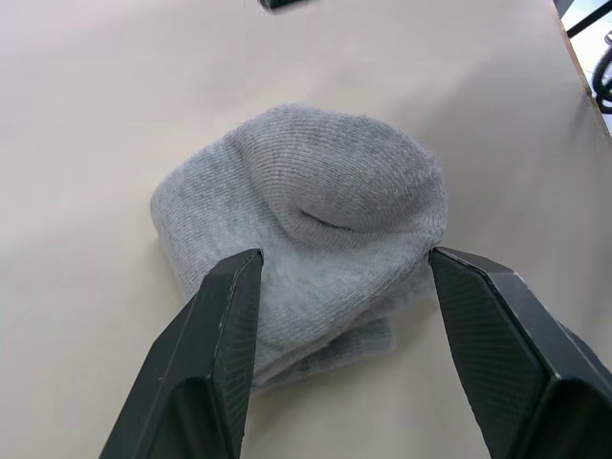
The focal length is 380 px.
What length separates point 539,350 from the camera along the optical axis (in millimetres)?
58

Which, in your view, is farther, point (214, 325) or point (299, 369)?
point (299, 369)

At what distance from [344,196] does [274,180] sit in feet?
0.069

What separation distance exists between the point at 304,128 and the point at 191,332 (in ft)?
0.202

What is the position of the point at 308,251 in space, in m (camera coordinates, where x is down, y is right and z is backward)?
(0.006, 0.001, -0.107)

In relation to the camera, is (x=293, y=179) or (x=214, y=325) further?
(x=293, y=179)

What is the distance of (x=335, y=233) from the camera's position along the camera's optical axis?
0.345 ft

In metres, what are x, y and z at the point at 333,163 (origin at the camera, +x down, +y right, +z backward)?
(-0.017, 0.007, -0.098)

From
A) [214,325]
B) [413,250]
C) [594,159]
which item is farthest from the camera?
[594,159]

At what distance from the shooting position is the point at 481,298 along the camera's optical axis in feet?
0.235

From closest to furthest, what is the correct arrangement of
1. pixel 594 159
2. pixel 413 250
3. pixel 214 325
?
pixel 214 325 → pixel 413 250 → pixel 594 159

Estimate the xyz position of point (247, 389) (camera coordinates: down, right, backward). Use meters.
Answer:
(0.031, -0.011, -0.072)

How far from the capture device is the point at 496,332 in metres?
0.066

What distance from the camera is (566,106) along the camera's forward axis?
8.14 inches

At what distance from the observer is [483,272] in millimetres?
75

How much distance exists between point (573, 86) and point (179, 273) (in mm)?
242

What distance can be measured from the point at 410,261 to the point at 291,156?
0.042m

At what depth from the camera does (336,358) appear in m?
0.108

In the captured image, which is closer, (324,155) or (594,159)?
(324,155)

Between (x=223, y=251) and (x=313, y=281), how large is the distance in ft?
0.094

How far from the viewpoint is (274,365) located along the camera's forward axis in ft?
0.301

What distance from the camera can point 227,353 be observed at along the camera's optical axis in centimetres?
6.5
